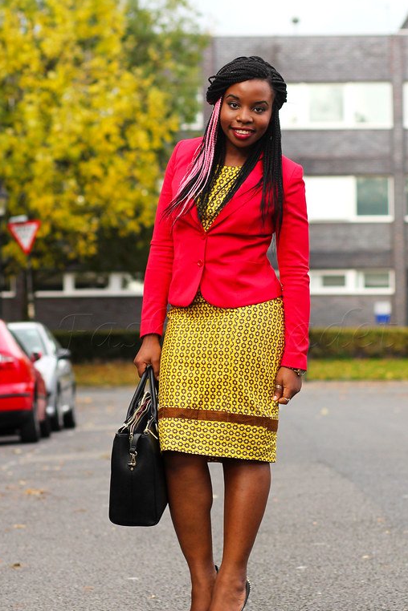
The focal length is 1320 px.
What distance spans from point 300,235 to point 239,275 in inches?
11.9

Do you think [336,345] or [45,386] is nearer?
[45,386]

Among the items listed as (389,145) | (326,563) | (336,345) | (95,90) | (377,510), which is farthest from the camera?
(389,145)

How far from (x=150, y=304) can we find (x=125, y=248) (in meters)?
36.6

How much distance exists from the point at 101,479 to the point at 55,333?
35.2m

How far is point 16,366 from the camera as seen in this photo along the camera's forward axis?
47.8 ft

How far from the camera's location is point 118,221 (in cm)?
3156

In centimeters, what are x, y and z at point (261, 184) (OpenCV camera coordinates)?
(21, -44, 482)

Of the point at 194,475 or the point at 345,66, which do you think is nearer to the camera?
the point at 194,475

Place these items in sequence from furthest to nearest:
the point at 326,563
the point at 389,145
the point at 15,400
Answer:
the point at 389,145
the point at 15,400
the point at 326,563

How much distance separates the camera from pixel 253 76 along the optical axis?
4833 millimetres

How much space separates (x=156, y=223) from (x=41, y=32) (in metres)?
25.7

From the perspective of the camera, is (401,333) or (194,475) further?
(401,333)

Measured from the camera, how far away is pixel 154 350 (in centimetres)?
480

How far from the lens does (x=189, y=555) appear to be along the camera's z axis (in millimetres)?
4813

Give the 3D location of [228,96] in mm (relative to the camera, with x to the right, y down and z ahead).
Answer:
(91, -775, 4865)

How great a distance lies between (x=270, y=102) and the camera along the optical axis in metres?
4.87

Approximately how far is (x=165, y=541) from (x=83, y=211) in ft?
75.7

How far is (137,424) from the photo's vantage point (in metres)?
4.68

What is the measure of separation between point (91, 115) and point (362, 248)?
21624mm

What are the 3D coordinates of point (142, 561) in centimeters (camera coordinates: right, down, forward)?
(-30, 127, 660)

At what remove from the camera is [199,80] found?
1791 inches

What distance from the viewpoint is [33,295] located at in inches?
1247
